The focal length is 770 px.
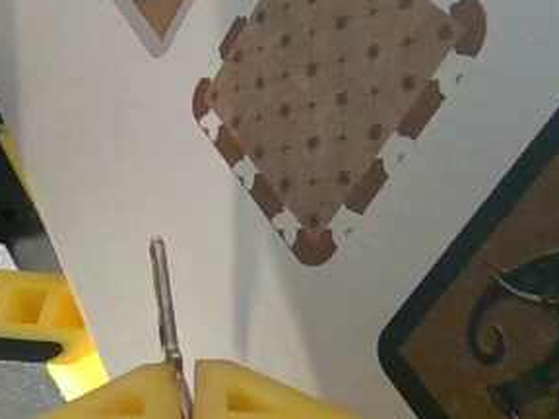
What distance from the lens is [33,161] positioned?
159 mm

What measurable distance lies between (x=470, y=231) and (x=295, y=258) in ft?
0.083

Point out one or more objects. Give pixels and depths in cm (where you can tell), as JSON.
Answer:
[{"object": "cream box", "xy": [119, 128], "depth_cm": 13.5}, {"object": "key", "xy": [164, 313]}]

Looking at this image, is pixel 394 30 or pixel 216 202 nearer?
pixel 394 30

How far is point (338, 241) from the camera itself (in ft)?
0.311

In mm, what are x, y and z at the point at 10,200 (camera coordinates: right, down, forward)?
(-79, -2, 217)

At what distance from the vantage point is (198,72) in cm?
11.9

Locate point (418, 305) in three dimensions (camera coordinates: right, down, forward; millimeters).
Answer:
(15, 10, 86)

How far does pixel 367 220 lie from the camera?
3.61 inches

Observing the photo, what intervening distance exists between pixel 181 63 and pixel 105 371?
5.4 centimetres

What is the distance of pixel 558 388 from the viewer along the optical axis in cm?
7.5

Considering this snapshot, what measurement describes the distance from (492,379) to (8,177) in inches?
6.56

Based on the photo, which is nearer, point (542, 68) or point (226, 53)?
point (542, 68)

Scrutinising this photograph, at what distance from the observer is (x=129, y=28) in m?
0.136

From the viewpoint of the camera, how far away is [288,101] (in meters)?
0.103

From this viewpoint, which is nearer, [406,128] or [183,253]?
[406,128]

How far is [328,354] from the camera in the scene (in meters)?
0.095
